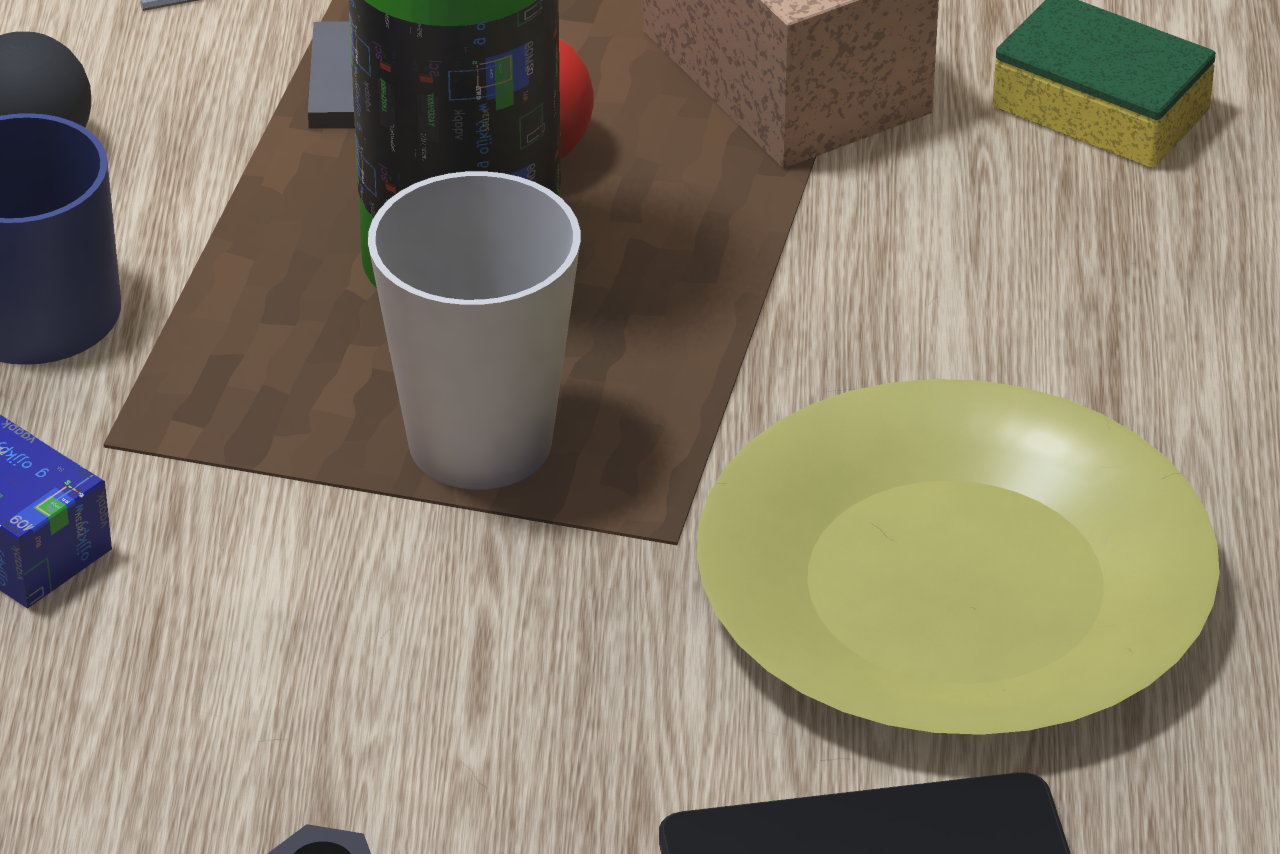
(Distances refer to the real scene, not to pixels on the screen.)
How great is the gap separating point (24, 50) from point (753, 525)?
414 mm

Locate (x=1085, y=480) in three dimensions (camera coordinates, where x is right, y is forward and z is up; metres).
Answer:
(0.183, 1.820, -0.022)

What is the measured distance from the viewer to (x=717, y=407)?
1.868 meters

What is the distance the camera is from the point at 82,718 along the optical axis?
1.730 metres

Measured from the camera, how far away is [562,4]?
6.840 feet

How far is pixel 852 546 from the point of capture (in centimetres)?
180.0

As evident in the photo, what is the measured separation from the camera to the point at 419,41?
5.962 ft

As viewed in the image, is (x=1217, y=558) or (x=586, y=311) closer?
(x=1217, y=558)

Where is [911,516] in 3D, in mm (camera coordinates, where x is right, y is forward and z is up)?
(111, 1813, -37)

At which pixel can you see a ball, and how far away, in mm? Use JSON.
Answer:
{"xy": [42, 78], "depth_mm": 1955}

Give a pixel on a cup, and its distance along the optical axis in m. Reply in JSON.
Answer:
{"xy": [476, 350], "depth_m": 1.766}

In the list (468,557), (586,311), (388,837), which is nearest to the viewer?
(388,837)

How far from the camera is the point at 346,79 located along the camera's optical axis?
202.5 centimetres

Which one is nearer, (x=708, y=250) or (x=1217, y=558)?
(x=1217, y=558)

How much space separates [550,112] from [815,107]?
157mm

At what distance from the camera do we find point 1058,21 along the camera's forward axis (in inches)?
79.57

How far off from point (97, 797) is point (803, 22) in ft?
1.607

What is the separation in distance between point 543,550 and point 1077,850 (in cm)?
26.5

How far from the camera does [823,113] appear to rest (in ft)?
6.504
